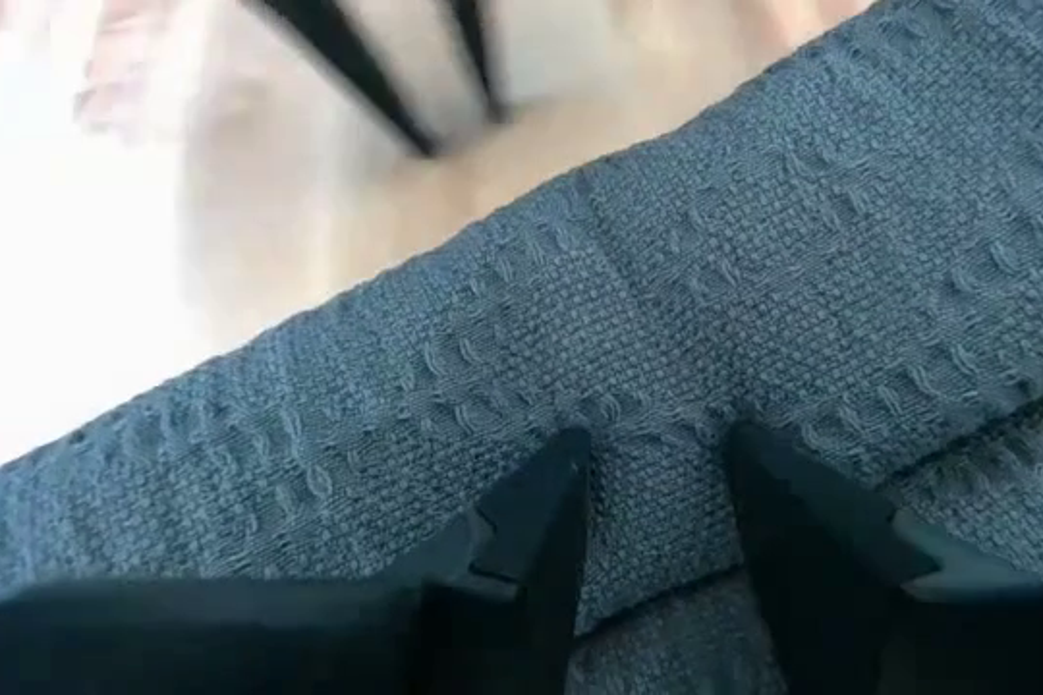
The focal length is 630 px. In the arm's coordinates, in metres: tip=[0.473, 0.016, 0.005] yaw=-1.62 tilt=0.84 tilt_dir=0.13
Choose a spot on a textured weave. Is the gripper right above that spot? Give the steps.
Textured weave: pixel (897, 263)
Spot straight below the gripper: (669, 462)
Gap right in the image ~ 0.042 m
Gap up in the image ~ 0.030 m
Image right, in the arm's axes = (cos(yaw), sin(yaw)) = (cos(-1.62), sin(-1.62)) = (-0.049, -0.999)
Image up, in the arm's axes = (-sin(yaw), cos(yaw)) = (0.999, -0.049)
Move = gap right * image right + gap up * image up = 0.042 * (-0.049, -0.999) + 0.030 * (0.999, -0.049) = (0.028, -0.043) m
New position = tip + move = (0.473, 0.016) + (0.028, -0.043) = (0.501, -0.027) m
Length of the move = sqrt(0.028**2 + (-0.043)**2) = 0.051 m
Lined up (within 0.02 m)? 0.051 >= 0.02, so no
